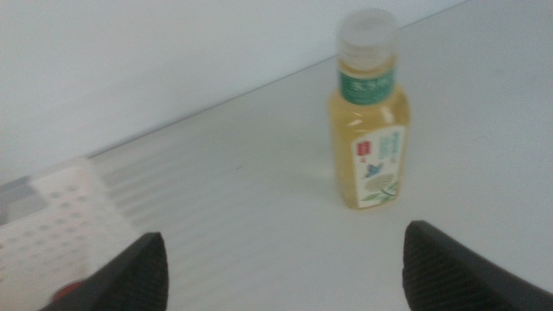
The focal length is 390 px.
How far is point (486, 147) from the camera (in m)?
0.421
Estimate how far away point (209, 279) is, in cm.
40.0
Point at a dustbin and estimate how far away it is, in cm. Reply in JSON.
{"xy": [52, 219], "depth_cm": 37.2}
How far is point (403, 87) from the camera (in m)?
0.498
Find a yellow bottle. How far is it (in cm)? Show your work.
Position in the image: (368, 121)
Endpoints: (329, 113), (408, 104)
Apparent size = √((408 - 329)² + (113 - 104)²) = 80 px
Physical size ≈ 6.1 cm
Depth = focal length · physical size / apparent size = 390 · 6.1 / 80 = 29.7 cm
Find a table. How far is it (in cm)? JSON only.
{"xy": [258, 215], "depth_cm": 43.2}
